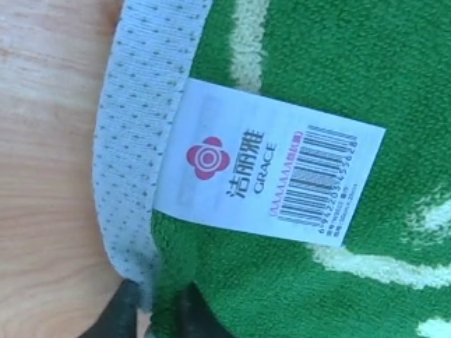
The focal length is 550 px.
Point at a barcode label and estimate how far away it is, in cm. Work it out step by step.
Location: (327, 150)
Edges: (303, 224), (333, 131)
Apparent size = sqrt((333 - 303)^2 + (224 - 131)^2) = 98 px
True size: about 2.4 cm
Distance from the camera = focal length * true size / apparent size = 550 * 2.4 / 98 = 13.5 cm
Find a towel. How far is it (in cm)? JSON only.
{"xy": [429, 13], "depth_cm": 11.2}
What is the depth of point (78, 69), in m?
0.120
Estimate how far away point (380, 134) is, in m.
0.125
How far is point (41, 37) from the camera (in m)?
0.116
